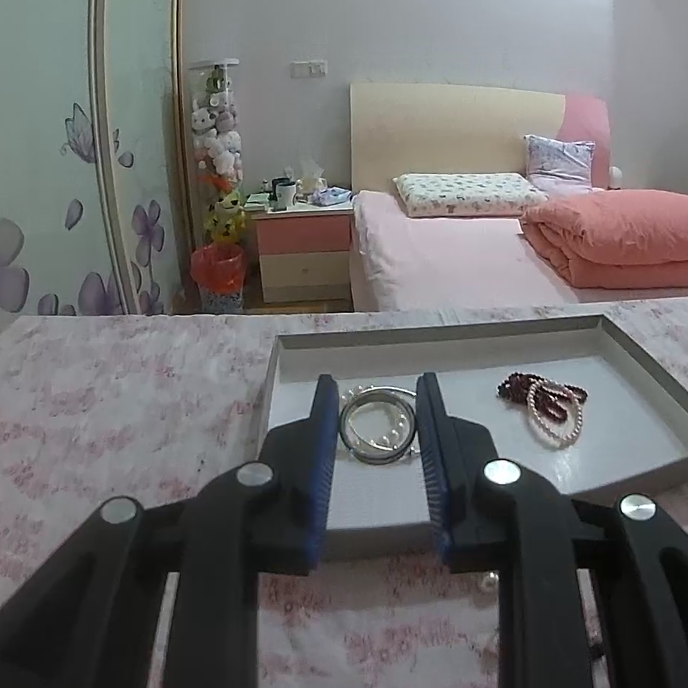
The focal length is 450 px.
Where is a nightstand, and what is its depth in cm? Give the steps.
Location: (304, 245)
Edges: (301, 203), (306, 300)
Apparent size = sqrt((306 - 301)**2 + (300 - 203)**2) = 97 px
Real size ~ 46.6 cm
Distance = focal length * real size / apparent size = 450 * 46.6 / 97 = 216.2 cm
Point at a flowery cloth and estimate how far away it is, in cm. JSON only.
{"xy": [71, 414], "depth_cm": 31.4}
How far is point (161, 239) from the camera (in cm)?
187.1
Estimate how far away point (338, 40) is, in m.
2.048
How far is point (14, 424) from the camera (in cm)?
28.7
